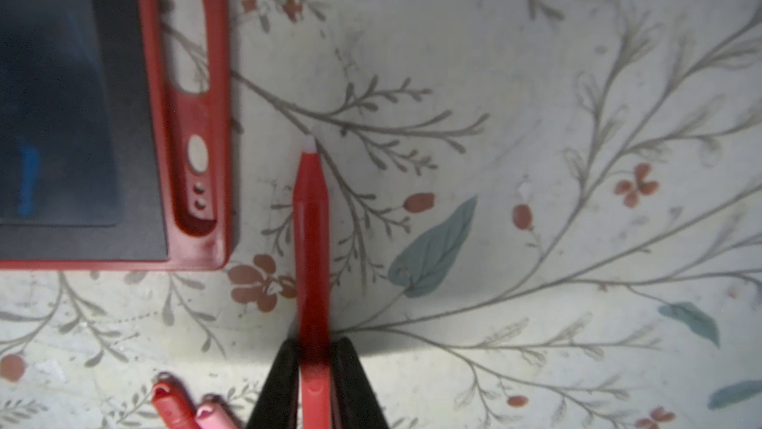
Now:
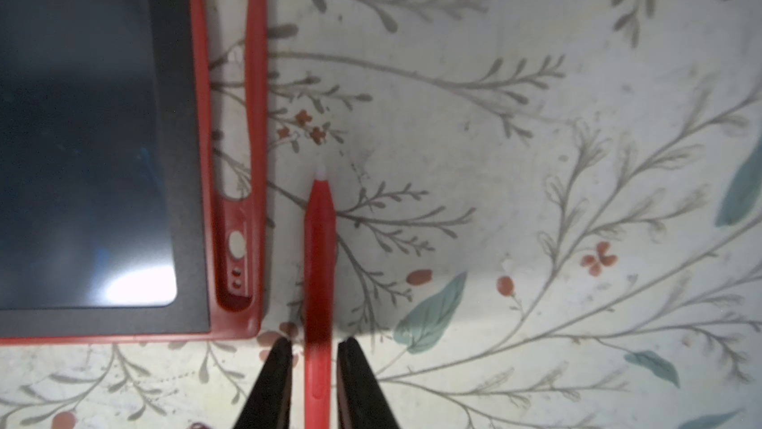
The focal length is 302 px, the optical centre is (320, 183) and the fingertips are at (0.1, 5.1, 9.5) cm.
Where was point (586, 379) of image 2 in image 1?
[612, 334]
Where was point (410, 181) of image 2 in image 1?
[409, 76]
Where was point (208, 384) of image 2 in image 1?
[174, 327]
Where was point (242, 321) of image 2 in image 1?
[207, 249]
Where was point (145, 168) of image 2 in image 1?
[76, 43]
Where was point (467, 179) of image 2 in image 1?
[480, 75]
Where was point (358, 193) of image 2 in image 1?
[345, 90]
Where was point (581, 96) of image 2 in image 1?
out of view
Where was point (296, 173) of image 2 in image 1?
[268, 62]
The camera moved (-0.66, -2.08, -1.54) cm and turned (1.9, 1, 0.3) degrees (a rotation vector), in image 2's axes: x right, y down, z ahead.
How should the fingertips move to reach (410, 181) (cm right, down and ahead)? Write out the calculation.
Match in image 1: (409, 76)
Lens distortion: small
Corrected for the turn = (409, 76) rotated by (-1.9, -1, -0.3) degrees = (402, 87)
Disparity in y = 87 − 181 = -94 px
Pixels from centre = 87 − 183 = -96 px
Depth = (focal length × move down − pixels from centre × move ahead) ÷ disparity = (302 × (-2.08) − (-96) × (-1.54)) ÷ (-94) = (-628.16 − 147.84) ÷ (-94) = -776 ÷ (-94) = 8.3 cm
Right of the camera = (x − centre x) × depth ÷ focal length = (410 − 320) × 8.3 ÷ 302 = 2.5 cm
Down from the camera = (y − centre y) × depth ÷ focal length = (181 − 183) × 8.3 ÷ 302 = -0.1 cm
Offset = (right, down, depth) − fingertips = (2.5, -0.1, 8.3) − (0.1, 5.1, 9.5) = (2.4, -5.2, -1.2) cm
Would the fingertips close on that exact spot? no
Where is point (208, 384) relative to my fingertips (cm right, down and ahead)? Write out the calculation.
Match in image 1: (174, 327)
Lens distortion: small
Corrected for the turn = (174, 327) rotated by (-1.9, -1, -0.3) degrees = (166, 342)
Disparity in x = 166 − 208 = -42 px
Pixels from centre = 166 − 320 = -154 px
Depth = (focal length × move right − pixels from centre × move ahead) ÷ disparity = (302 × (-0.66) − (-154) × (-1.54)) ÷ (-42) = (-199.32 − 237.16) ÷ (-42) = -436.48 ÷ (-42) = 10.4 cm
Right of the camera ≈ -3.9 cm
Down from the camera ≈ 6.5 cm
Offset = (right, down, depth) − fingertips = (-3.9, 6.5, 10.4) − (0.1, 5.1, 9.5) = (-4.0, 1.4, 0.9) cm
Would the fingertips close on that exact spot? maybe
